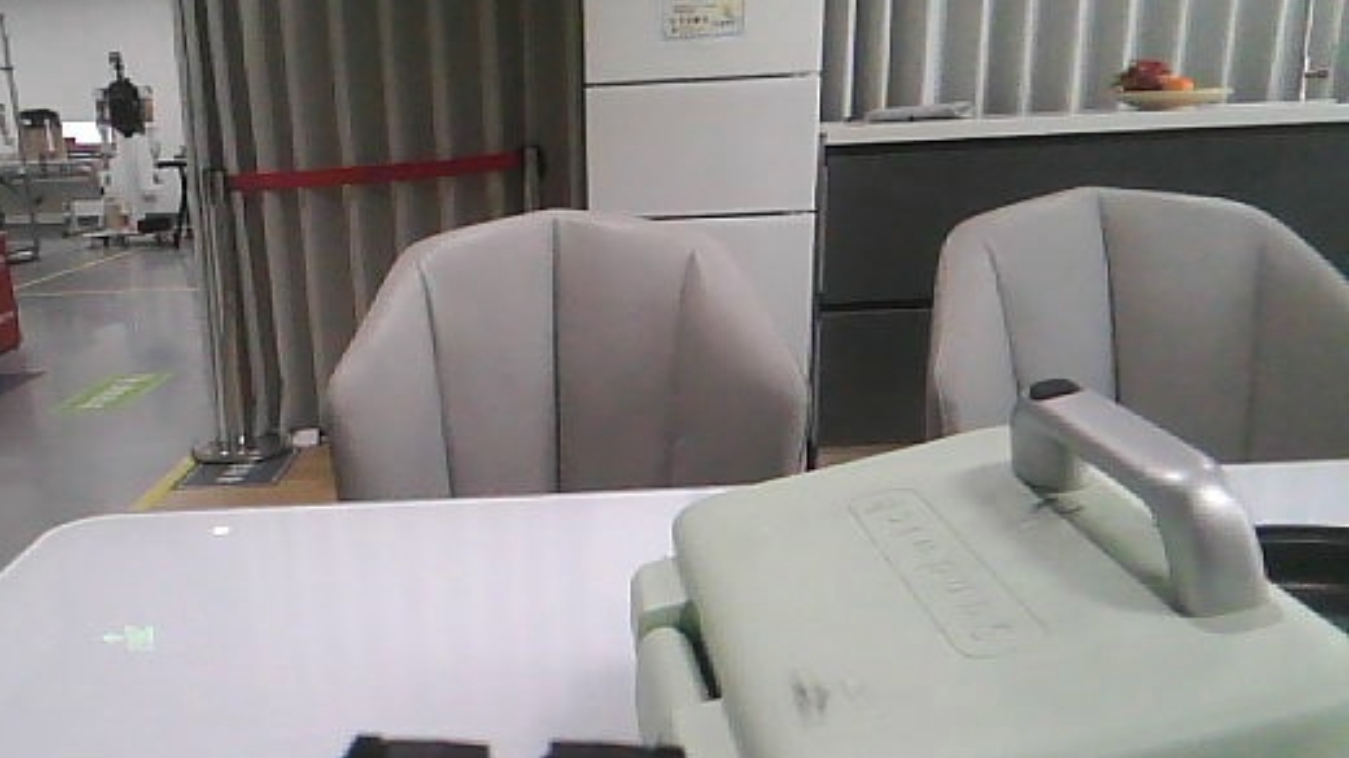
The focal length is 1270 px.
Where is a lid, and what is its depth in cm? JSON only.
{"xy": [989, 673], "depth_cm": 36.7}
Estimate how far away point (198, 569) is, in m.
0.82
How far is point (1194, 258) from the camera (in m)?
1.34
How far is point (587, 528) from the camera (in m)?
0.86
